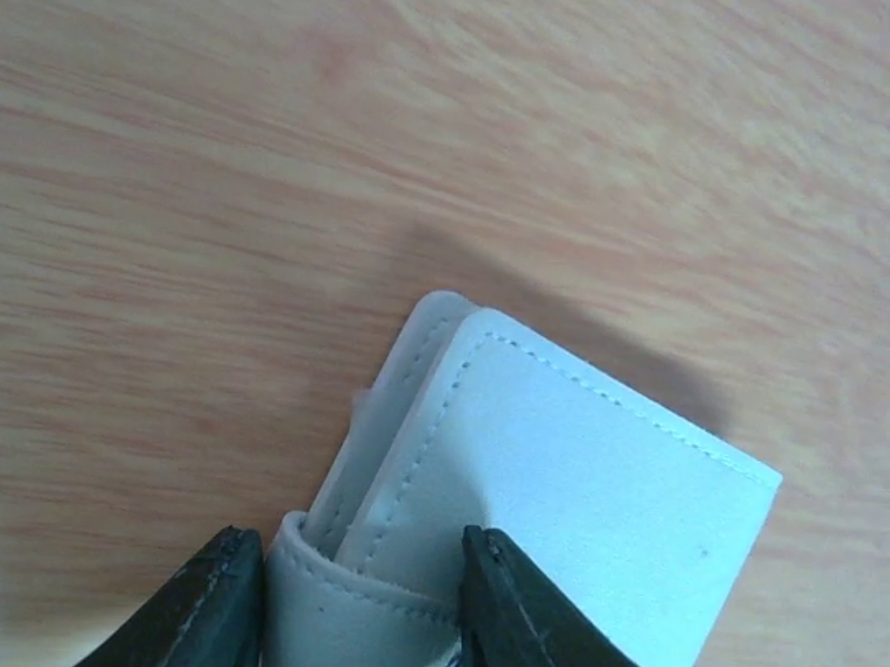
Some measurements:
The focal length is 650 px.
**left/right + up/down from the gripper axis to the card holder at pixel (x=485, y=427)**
1.7 centimeters to the right, 2.1 centimeters up

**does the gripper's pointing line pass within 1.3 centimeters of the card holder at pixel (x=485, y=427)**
No

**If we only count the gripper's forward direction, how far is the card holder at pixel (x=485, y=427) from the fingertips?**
0.6 centimeters

